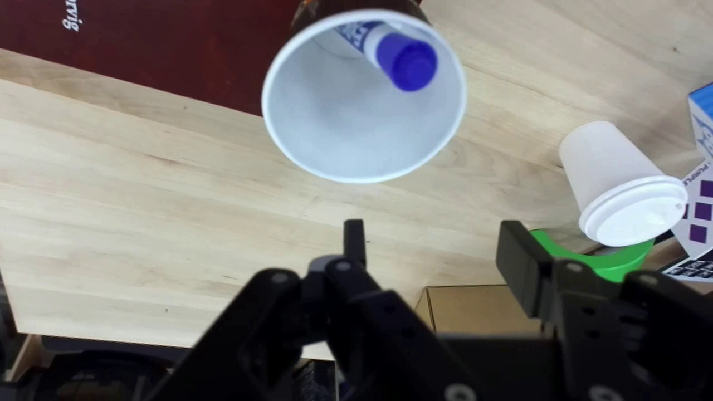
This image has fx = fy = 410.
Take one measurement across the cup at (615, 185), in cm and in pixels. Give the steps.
Actual span ≈ 8.5 cm
Edge pixels: (581, 228), (643, 153)
Span in the image = sqrt((643 - 581)^2 + (228 - 153)^2) = 97 px
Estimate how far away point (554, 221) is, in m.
0.519
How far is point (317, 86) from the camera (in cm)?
21.0
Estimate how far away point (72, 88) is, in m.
0.323
